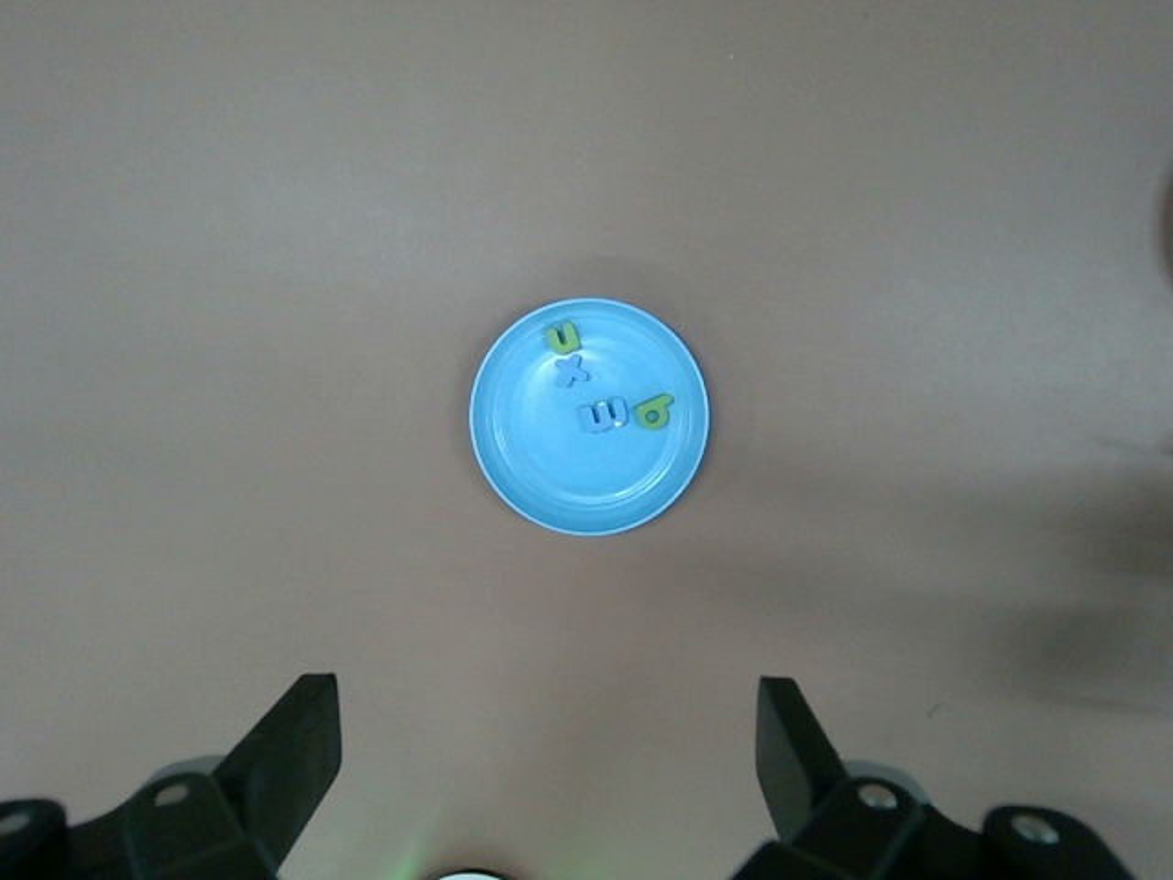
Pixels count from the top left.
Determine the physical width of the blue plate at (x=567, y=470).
20.2 centimetres
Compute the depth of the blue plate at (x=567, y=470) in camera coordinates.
62.1 centimetres
